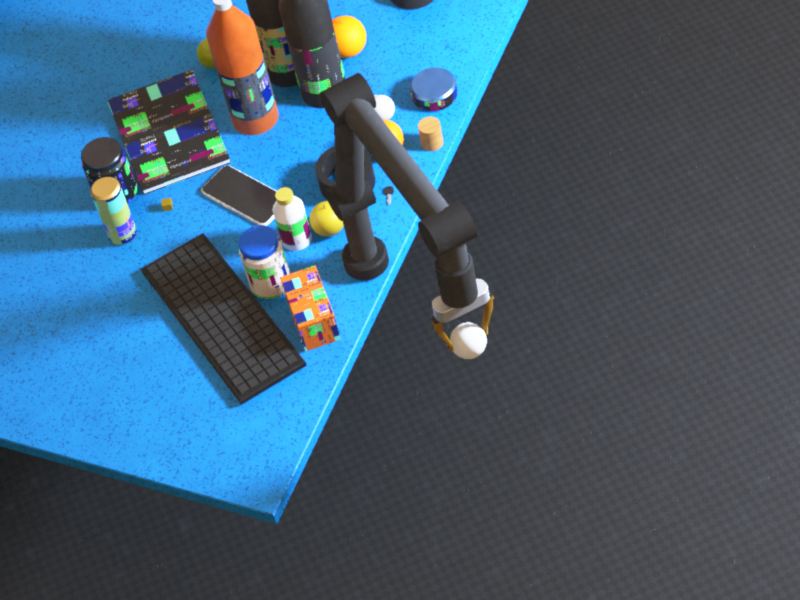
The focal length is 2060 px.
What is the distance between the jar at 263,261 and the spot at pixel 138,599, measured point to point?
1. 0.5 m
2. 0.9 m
2
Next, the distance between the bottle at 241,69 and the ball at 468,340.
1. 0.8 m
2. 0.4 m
1
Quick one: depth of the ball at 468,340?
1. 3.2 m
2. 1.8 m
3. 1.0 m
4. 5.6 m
1
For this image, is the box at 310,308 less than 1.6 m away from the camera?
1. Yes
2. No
2
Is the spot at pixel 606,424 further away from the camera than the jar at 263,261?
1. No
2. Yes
2
